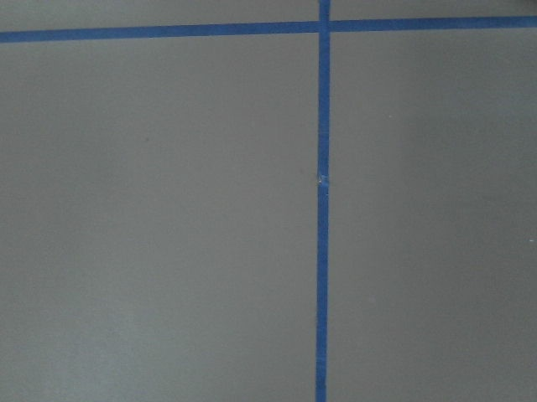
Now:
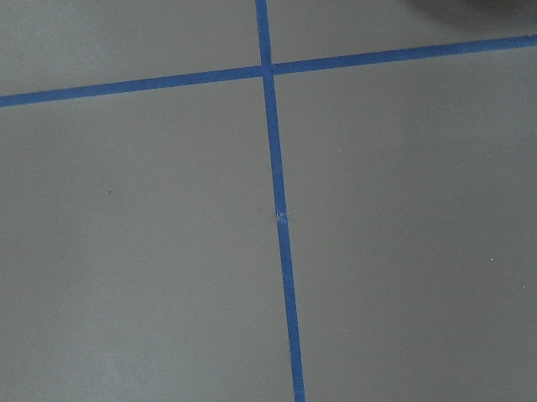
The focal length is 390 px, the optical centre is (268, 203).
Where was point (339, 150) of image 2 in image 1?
[390, 117]
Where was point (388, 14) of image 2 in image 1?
out of view
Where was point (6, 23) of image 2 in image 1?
out of view
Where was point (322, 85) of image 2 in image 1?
[380, 47]
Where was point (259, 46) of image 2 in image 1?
[319, 0]
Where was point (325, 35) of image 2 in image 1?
out of view
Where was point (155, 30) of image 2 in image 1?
out of view
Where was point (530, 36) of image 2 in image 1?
out of view
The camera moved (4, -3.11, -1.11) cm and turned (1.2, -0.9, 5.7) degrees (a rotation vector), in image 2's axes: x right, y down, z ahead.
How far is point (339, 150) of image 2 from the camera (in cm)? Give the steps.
Same point in image 1: (390, 117)
Lens distortion: small
Without the rotation = (390, 117) rotated by (-1.2, 0.9, -5.7) degrees = (387, 113)
Disparity in x = 387 - 339 = 48 px
Pixels from centre = 387 - 268 = 119 px
Depth = (focal length * move right - pixels from centre * move ahead) / disparity = (390 * 4 - 119 * (-1.11)) / 48 = (1560 - (-132.09)) / 48 = 1692.09 / 48 = 35.3 cm
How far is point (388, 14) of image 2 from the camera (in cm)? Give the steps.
Same point in image 1: out of view, so can't triangulate
Depth ~ 34.8 cm
